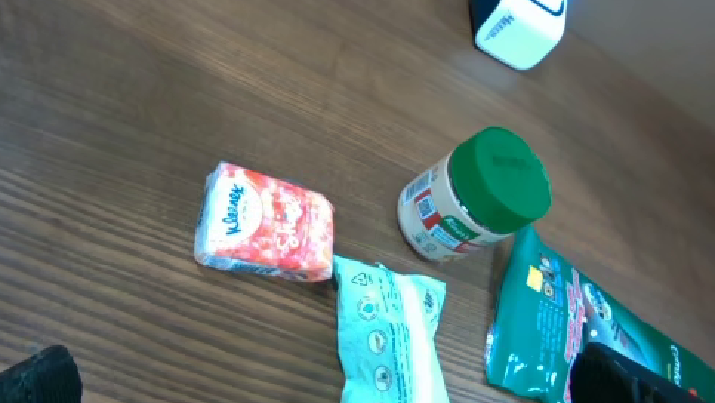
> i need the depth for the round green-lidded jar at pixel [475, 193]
Around 29 cm.
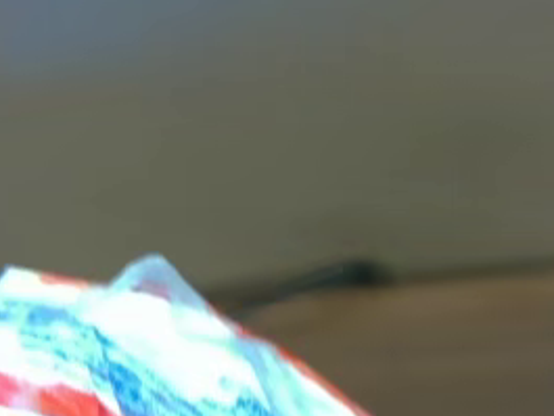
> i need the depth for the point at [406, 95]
Around 22 cm.
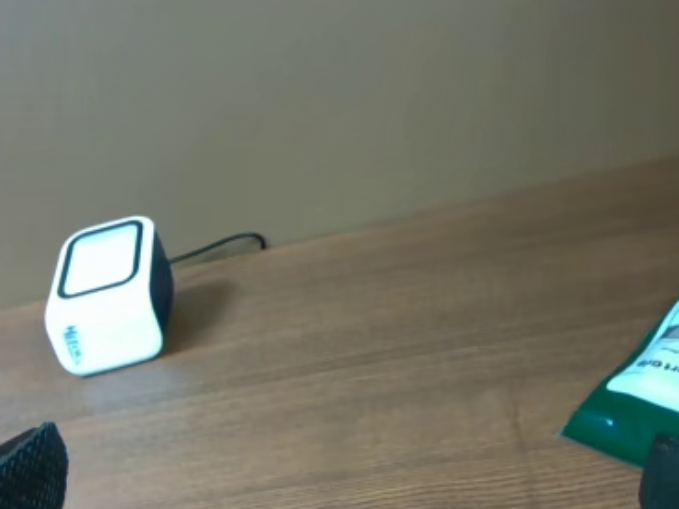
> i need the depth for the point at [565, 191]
Around 59 cm.
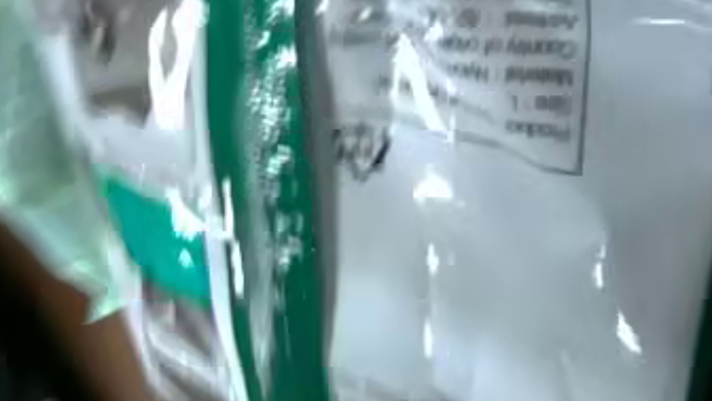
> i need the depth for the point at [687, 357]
Around 8 cm.
